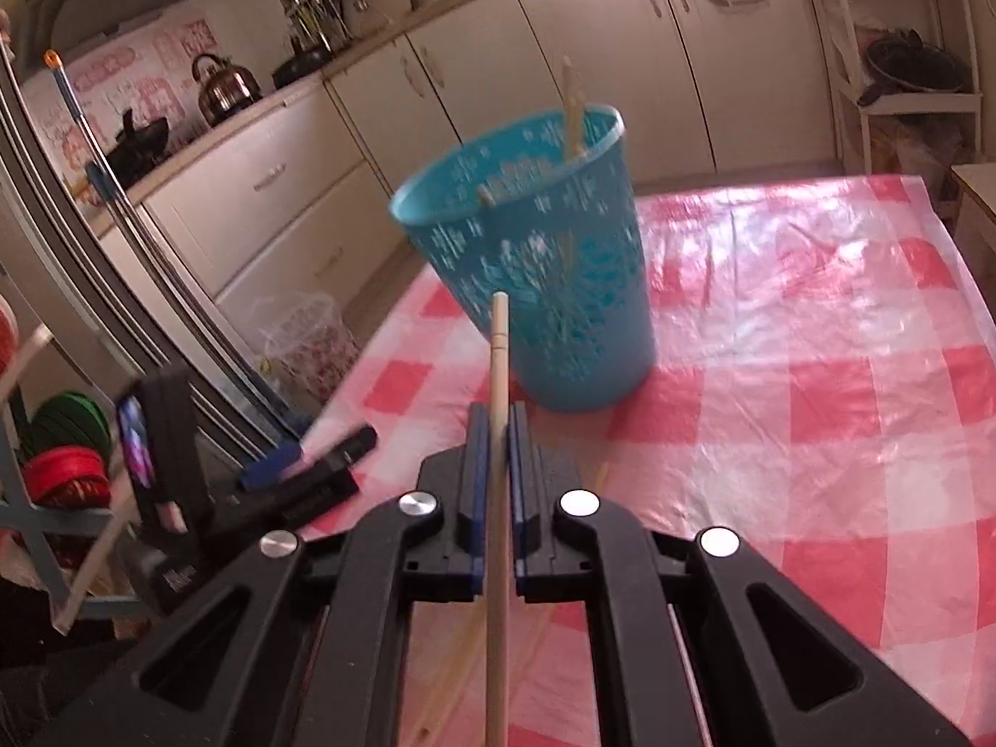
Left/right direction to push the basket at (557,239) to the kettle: left.
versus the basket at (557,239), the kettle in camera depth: farther
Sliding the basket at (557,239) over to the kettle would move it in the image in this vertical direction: up.
